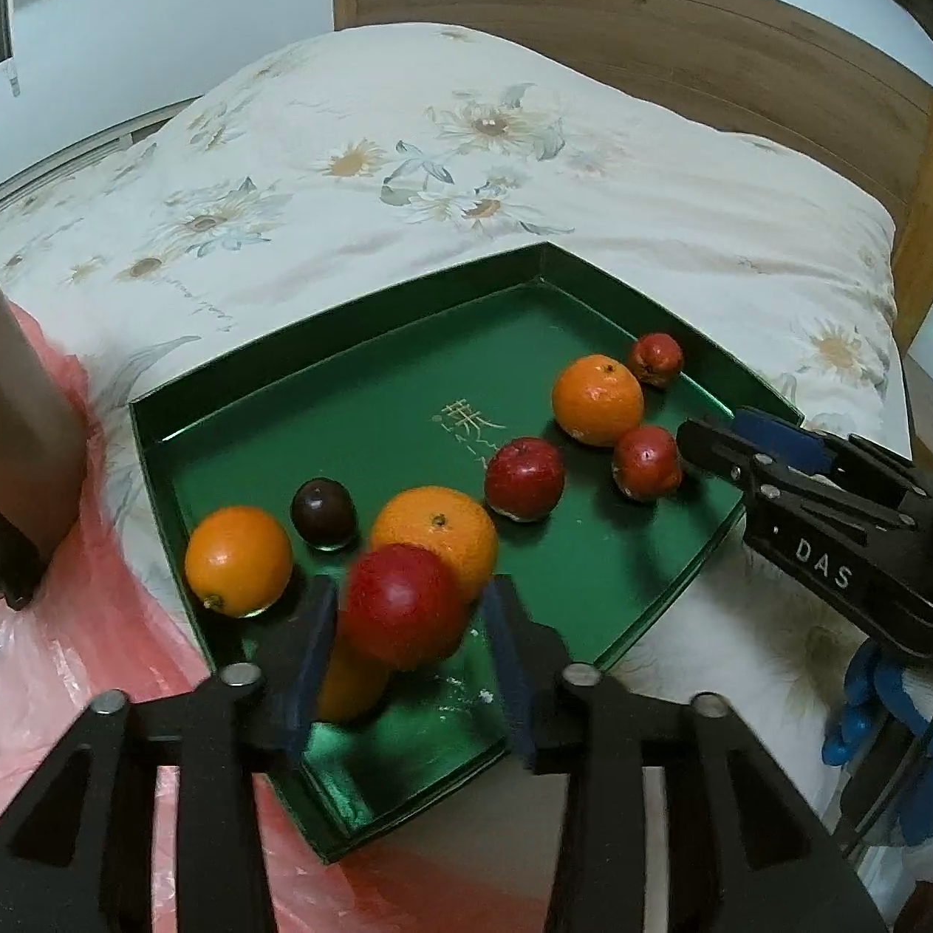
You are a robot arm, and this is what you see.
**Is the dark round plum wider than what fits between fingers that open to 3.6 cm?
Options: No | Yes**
No

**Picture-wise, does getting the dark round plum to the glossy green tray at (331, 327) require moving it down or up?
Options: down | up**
up

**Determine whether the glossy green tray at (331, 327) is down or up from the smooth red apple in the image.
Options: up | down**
up

